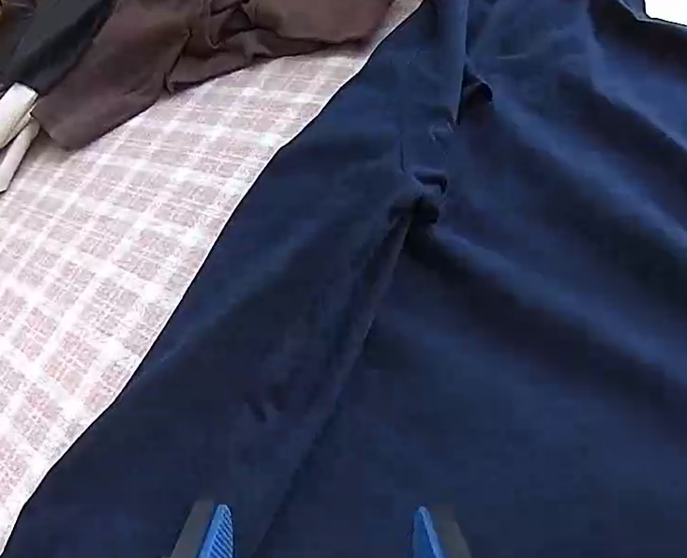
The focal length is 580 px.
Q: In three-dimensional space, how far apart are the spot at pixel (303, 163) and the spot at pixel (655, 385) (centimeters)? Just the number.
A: 19.8
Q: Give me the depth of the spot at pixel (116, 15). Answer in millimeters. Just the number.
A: 407
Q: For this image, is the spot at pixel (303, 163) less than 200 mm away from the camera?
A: No
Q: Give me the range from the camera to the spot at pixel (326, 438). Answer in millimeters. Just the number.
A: 224
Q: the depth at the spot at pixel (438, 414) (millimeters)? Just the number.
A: 215
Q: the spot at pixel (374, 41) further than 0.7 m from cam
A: No
